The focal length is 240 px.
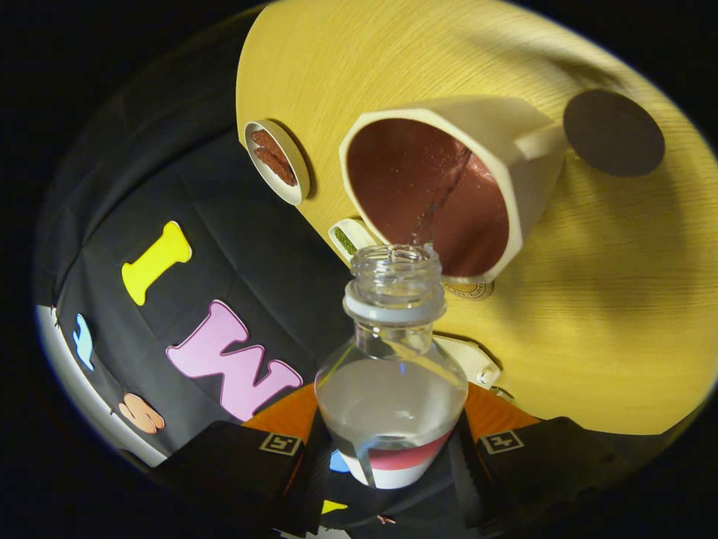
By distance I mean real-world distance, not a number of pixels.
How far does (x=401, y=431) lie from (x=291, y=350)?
61.9cm

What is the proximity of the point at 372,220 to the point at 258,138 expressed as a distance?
1.356ft

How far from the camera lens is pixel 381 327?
0.261ft

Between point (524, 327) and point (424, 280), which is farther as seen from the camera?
point (524, 327)

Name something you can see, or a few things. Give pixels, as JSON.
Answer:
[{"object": "wooden table", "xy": [619, 299]}]

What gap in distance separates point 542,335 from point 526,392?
29.9 centimetres

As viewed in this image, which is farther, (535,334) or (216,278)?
(216,278)

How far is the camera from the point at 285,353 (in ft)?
2.034

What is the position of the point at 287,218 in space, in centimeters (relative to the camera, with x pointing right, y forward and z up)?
(-21.1, 68.1, 16.8)

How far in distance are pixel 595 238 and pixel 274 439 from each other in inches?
8.68

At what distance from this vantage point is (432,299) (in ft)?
0.265

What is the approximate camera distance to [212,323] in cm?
58.9

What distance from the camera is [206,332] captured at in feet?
1.901

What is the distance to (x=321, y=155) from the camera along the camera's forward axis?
0.314 metres

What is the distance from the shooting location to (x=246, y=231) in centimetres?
65.1

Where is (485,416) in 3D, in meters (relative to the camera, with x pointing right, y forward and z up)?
(0.053, 0.078, -0.074)

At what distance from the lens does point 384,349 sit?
83mm
